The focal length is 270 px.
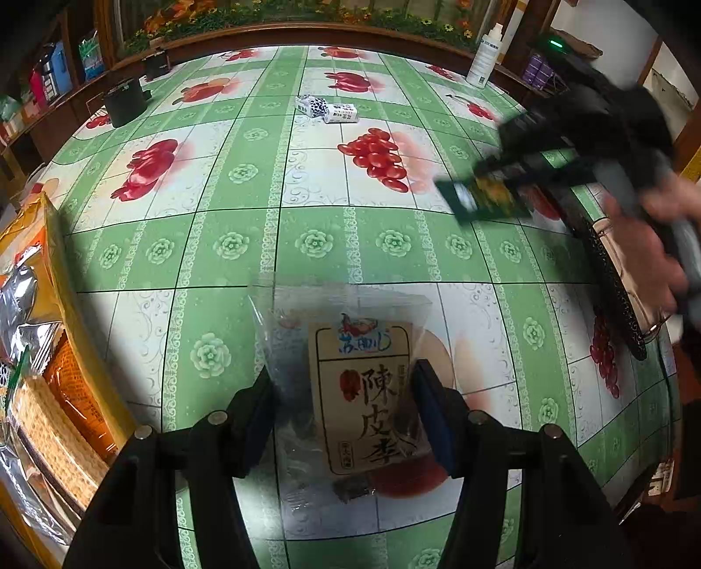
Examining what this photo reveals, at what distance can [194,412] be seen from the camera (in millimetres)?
108

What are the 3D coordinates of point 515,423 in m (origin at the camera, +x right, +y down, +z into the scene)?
(0.100, 0.078, 0.126)

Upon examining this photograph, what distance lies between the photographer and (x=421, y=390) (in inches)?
3.81

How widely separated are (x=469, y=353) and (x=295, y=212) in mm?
139

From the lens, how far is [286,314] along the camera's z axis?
0.137m

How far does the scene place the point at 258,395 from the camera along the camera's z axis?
0.288 ft

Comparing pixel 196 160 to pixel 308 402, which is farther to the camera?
pixel 196 160

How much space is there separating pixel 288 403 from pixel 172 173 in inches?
7.94

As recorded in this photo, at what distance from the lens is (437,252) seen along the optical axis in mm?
170

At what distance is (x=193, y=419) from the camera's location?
106 mm

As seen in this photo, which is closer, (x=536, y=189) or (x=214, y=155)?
(x=214, y=155)

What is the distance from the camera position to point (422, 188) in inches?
7.74

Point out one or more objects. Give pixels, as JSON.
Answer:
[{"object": "clear snack bag", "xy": [351, 394]}]

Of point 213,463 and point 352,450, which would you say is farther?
point 352,450

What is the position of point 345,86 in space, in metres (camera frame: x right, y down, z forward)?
(-0.003, -0.278, 0.280)

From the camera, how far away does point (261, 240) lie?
15.5 cm

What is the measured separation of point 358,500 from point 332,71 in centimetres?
48.4

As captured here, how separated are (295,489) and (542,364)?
0.557ft
